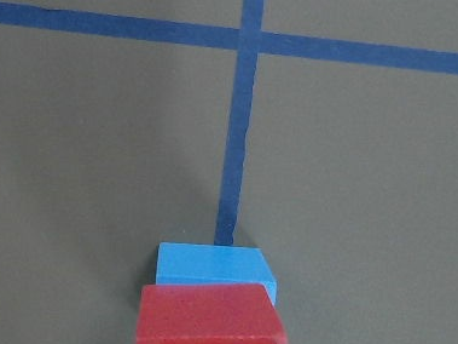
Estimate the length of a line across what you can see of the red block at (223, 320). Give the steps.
Actual span ≈ 4.9 cm
Endpoints: (137, 322), (279, 320)
Span in pixels = √((279 − 137)² + (322 − 320)²) = 142 px
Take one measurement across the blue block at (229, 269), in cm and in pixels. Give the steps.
Actual span ≈ 5.2 cm
Endpoints: (158, 258), (273, 277)
Span in pixels = √((273 − 158)² + (277 − 258)²) = 117 px
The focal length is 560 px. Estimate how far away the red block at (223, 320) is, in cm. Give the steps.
Depth = focal length × actual span ÷ span in pixels = 560 × 4.9 ÷ 142 = 19.3 cm
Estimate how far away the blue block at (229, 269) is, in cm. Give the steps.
Depth = focal length × actual span ÷ span in pixels = 560 × 5.2 ÷ 117 = 24.9 cm
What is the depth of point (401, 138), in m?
0.27
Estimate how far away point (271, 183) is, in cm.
27.5
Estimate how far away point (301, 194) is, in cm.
27.6
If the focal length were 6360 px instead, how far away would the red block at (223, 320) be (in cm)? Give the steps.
Depth = focal length × actual span ÷ span in pixels = 6360 × 4.9 ÷ 142 = 219.5 cm
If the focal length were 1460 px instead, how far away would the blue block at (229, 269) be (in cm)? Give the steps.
Depth = focal length × actual span ÷ span in pixels = 1460 × 5.2 ÷ 117 = 64.9 cm
